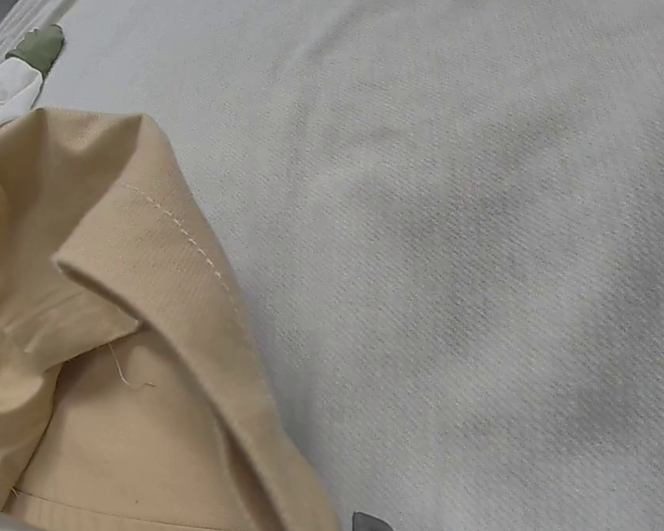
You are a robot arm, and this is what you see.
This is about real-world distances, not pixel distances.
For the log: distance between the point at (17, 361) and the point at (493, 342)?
Roughly 0.185 m.
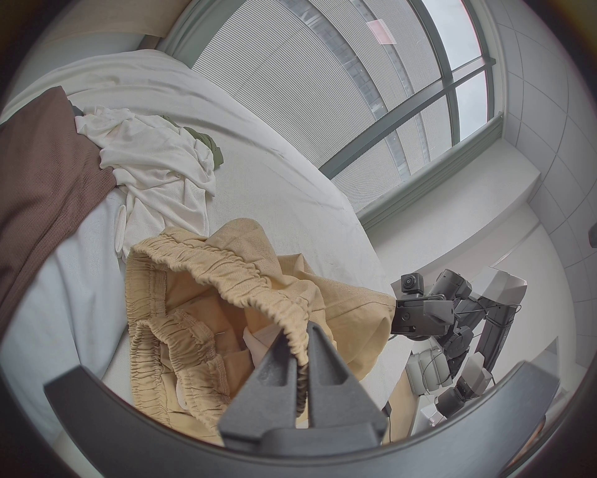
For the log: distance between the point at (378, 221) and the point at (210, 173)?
Roughly 2.059 m.
